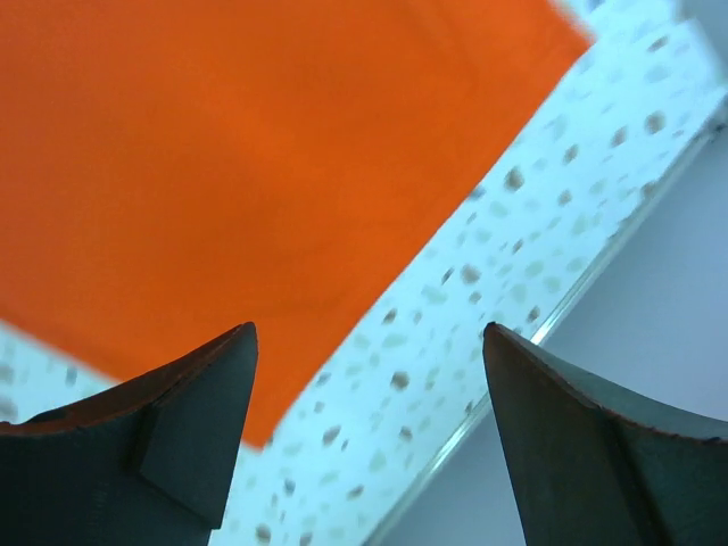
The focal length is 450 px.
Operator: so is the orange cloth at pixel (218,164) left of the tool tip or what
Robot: yes
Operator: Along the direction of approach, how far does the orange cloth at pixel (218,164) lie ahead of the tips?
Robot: The orange cloth at pixel (218,164) is 185 millimetres ahead.
